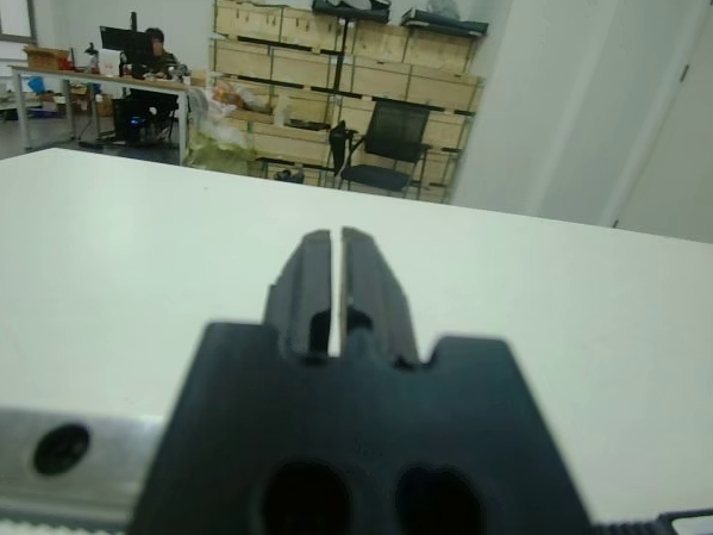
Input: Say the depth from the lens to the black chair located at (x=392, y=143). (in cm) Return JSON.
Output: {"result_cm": 265.6}
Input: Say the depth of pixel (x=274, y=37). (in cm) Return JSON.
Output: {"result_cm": 263.1}
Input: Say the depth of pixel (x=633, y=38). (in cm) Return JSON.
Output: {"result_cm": 195.5}
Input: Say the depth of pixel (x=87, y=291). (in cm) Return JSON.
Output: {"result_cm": 24.1}
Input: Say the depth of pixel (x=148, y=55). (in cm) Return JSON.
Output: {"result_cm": 266.0}
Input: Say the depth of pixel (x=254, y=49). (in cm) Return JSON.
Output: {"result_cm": 265.4}
